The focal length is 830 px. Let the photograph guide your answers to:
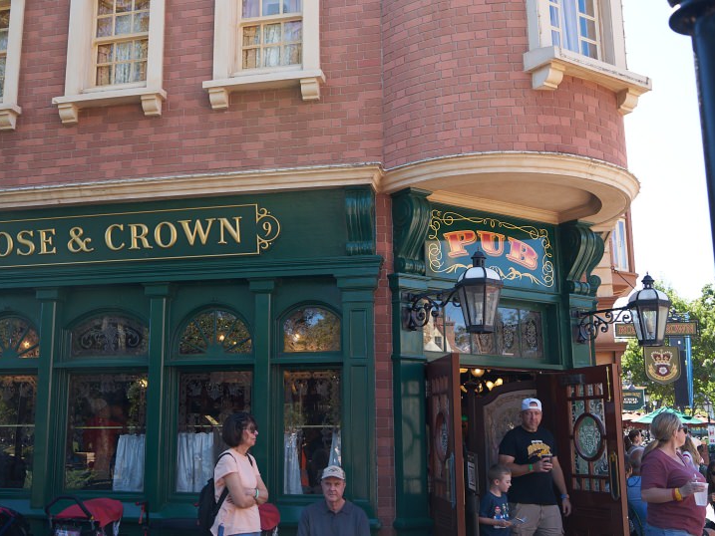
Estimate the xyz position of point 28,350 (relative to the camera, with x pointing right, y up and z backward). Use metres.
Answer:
(-3.84, -0.96, -9.39)

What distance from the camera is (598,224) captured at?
10228mm

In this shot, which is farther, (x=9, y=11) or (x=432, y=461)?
(x=9, y=11)

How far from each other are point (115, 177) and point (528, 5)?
4.88 m

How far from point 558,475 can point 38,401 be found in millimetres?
5656

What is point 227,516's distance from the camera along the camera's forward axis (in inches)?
242

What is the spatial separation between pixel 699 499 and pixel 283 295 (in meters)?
4.42

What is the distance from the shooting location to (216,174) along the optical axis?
884cm

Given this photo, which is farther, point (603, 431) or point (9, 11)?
point (9, 11)

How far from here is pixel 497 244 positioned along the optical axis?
9418 millimetres

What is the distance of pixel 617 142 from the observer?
9.24 metres

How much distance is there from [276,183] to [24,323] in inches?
139

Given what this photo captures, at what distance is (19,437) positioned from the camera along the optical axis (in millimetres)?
9214

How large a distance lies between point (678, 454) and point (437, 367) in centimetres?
225

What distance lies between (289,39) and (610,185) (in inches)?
152

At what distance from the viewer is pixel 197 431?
29.2 feet

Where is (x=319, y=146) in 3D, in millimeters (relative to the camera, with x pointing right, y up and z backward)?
(-412, 1313, -8939)

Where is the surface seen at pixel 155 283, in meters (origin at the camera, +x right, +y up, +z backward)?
(-2.24, -0.17, -9.00)

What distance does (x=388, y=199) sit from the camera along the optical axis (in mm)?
8898

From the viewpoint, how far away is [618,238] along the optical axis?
17768 mm

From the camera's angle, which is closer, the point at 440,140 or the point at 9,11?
the point at 440,140
